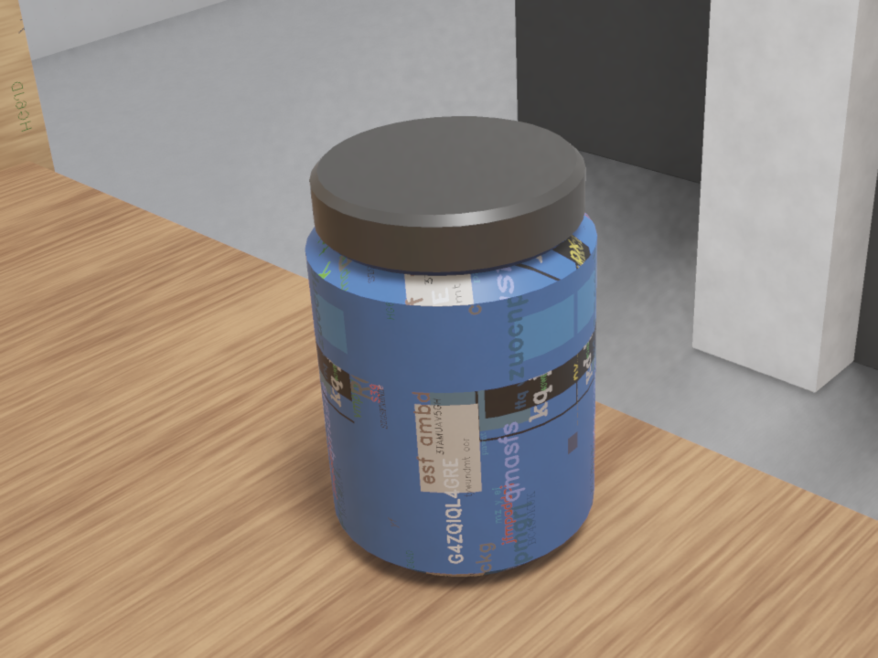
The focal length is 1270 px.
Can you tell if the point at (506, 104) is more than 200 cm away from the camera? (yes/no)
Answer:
Yes.
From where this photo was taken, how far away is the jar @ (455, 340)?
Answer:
That's 28.7 cm.
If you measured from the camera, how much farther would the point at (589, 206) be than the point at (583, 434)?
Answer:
197.9 cm farther.
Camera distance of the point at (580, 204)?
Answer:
I'd estimate 29.7 cm.
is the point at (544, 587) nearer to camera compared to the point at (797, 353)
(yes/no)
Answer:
Yes.
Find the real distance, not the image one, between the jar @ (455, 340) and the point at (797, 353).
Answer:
Just about 150.9 cm.
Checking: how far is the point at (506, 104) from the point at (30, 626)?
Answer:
Around 255.6 cm, point to point.
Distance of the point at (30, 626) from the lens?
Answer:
32.1 cm or so.
